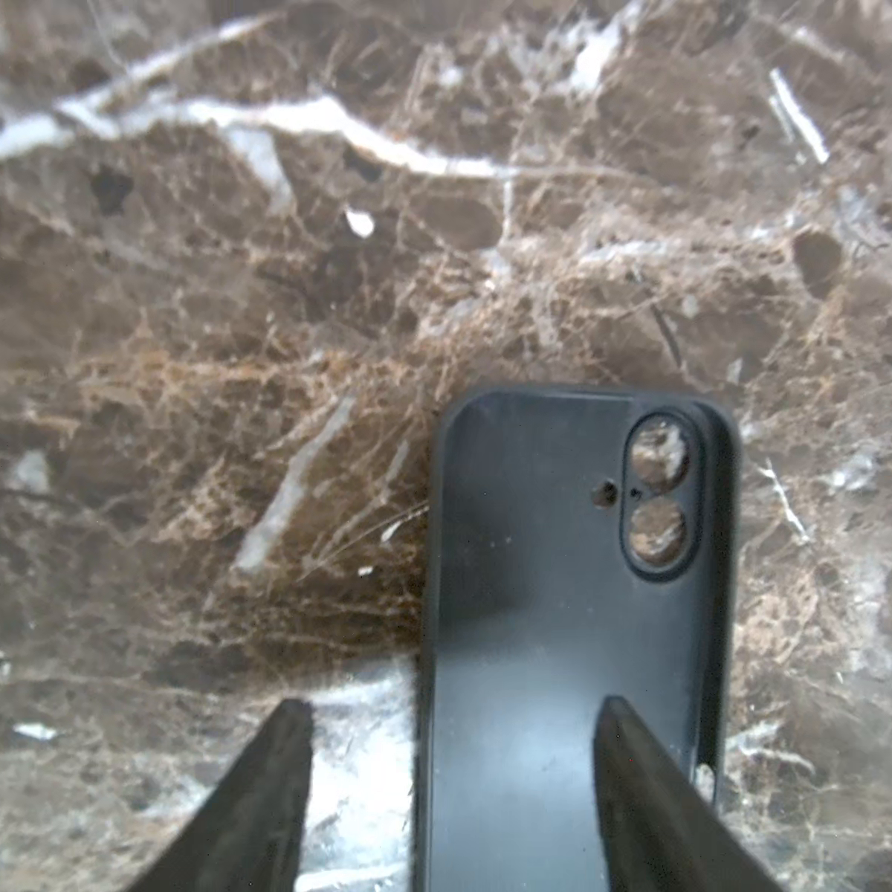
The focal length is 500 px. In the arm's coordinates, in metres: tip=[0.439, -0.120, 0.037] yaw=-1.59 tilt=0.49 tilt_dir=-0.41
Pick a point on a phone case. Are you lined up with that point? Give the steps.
Phone case: at (560, 618)
Where the gripper would land: (423, 676)
Gap right in the picture ≈ 0.035 m
Gap up in the picture ≈ 0.011 m
Picture right, in the arm's axes = (cos(yaw), sin(yaw)) = (cos(-1.59), sin(-1.59)) = (-0.019, -1.000)
Picture up, in the arm's axes = (-sin(yaw), cos(yaw)) = (1.000, -0.019)
Move = gap right × picture right + gap up × picture up = 0.035 × (-0.019, -1.000) + 0.011 × (1.000, -0.019) = (0.010, -0.035) m
Goal = tip + move = (0.439, -0.120) + (0.010, -0.035) = (0.449, -0.155) m
Length of the move = √(0.010² + (-0.035)²) = 0.036 m
Lined up (within 0.02 m)? 0.036 ≥ 0.02, so no
